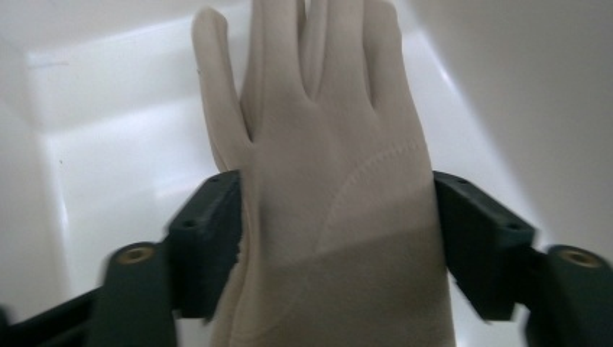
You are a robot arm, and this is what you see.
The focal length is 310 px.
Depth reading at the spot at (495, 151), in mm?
about 175 mm

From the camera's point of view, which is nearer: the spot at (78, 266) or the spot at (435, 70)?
the spot at (78, 266)

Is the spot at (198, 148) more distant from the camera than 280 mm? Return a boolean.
false

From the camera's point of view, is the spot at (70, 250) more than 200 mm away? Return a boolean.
false

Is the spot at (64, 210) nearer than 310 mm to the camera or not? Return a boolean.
true

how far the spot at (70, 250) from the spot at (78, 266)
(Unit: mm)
about 9 mm

